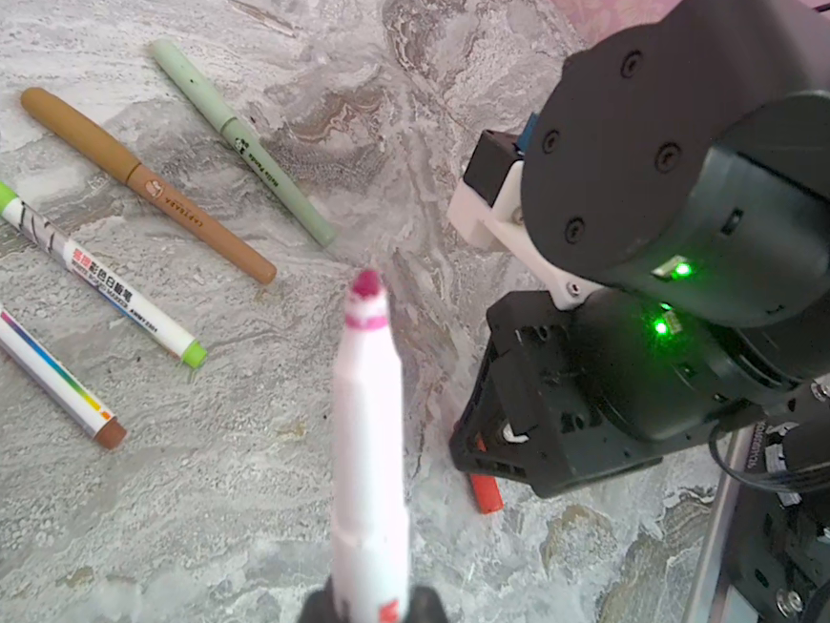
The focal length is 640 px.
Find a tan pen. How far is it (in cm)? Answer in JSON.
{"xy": [55, 114], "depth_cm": 29.5}
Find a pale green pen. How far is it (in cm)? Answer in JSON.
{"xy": [176, 67], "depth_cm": 34.5}
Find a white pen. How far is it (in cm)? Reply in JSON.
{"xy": [367, 369], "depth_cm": 7.8}
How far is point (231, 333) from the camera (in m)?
0.295
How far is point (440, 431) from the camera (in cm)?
32.2
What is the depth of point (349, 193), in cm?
37.3
